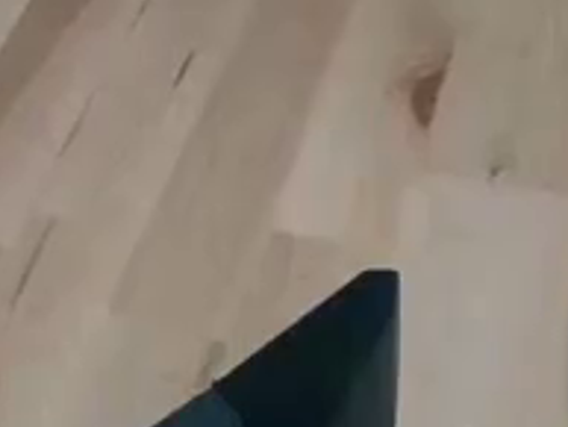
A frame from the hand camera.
The surface at (216, 104) has a depth from the camera of 380 millimeters.
The range from the camera to the surface at (33, 401) is 336 millimeters.
A string stretched from the surface at (33, 401) to the surface at (428, 89) would measure 180 millimeters.
Looking through the camera, the surface at (428, 89) is about 372 millimeters away.
Seen from the camera, the surface at (189, 116) lies at a depth of 378 millimeters.
In this image, the depth of the surface at (213, 375) is roughly 332 millimeters.
The actual distance between the surface at (213, 375) and the surface at (342, 201) is close to 77 millimeters.
